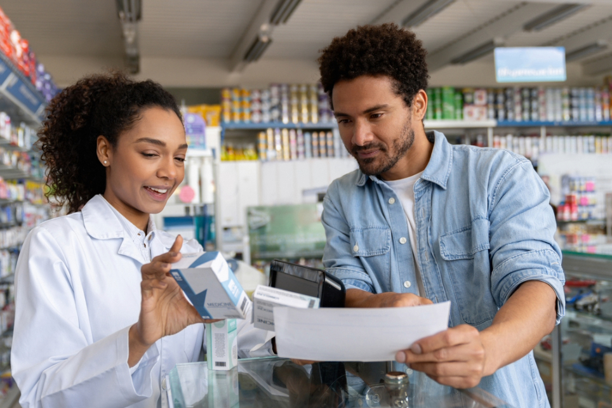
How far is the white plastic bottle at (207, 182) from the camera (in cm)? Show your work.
Opposite edges: (206, 156), (208, 203)
Real size ≈ 35.7 cm
Size in the image = √((208 - 206)² + (203 - 156)²) = 47 px
Focal length ≈ 580 px
Distance = focal length × real size / size in the image = 580 × 35.7 / 47 = 440.6 cm
